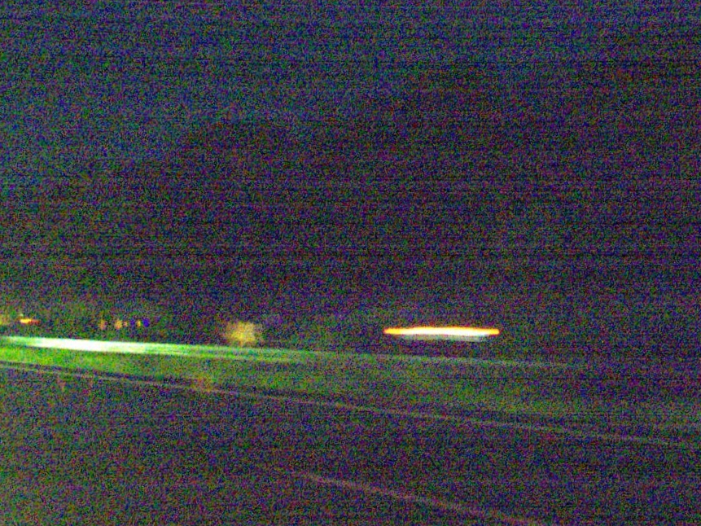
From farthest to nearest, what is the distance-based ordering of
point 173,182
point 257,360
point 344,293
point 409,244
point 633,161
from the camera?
point 173,182 > point 344,293 > point 409,244 > point 633,161 > point 257,360

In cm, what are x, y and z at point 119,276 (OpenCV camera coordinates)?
(-2143, 130, 8083)

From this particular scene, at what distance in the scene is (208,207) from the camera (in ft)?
235

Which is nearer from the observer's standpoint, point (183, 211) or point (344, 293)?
point (344, 293)

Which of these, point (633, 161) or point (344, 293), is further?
point (344, 293)

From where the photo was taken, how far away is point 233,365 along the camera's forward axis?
2074 cm

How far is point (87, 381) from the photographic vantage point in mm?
19876

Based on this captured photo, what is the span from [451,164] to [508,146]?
11.9ft

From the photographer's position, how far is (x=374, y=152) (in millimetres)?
49248

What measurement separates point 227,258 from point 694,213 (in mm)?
39669

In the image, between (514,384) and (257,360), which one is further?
(257,360)

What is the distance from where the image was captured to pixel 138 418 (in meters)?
12.3

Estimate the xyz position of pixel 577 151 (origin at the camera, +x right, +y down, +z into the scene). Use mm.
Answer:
(12479, -5989, 43662)

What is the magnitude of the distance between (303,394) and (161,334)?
9.76 metres

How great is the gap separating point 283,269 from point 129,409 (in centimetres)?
4439

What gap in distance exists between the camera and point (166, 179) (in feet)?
251

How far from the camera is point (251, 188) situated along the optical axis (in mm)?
63305

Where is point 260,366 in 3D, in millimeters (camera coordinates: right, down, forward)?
(-1936, 2245, 18409)

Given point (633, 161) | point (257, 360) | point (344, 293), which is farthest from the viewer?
point (344, 293)

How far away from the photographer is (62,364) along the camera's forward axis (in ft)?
84.4

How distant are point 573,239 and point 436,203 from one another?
10589 mm

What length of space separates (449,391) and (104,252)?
7505 cm

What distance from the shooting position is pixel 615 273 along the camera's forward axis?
124 ft
